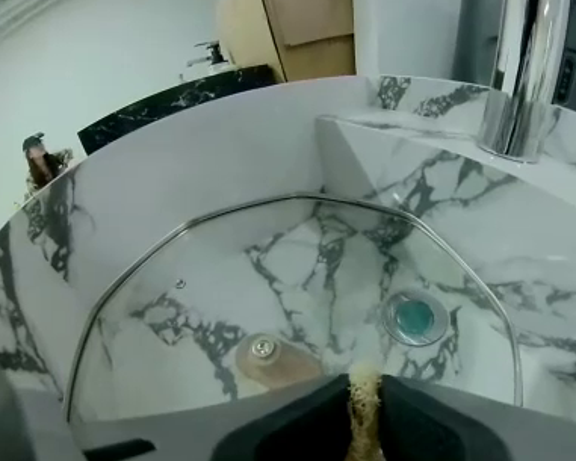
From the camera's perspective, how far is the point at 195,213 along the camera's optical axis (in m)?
0.251

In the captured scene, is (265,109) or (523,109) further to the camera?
(265,109)

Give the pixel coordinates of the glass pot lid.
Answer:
(180, 281)

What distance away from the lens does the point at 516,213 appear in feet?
0.297

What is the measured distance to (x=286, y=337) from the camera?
18.6cm

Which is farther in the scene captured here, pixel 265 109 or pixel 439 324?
pixel 265 109

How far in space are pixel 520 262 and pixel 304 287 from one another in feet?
0.618

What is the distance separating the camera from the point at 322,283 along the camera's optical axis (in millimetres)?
224

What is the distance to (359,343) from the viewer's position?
6.40 inches

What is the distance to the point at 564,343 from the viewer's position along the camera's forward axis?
6.8 centimetres

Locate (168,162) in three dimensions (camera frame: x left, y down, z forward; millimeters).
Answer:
(113, -64, 218)

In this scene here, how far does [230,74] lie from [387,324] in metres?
0.679

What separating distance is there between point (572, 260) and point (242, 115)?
286 mm

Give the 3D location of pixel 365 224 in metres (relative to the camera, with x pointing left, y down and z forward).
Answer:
(-0.088, -0.008, 0.255)

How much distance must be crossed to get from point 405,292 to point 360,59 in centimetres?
64.6

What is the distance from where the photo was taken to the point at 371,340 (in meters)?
0.161

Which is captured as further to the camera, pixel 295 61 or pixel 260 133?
pixel 295 61

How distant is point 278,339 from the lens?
186 mm
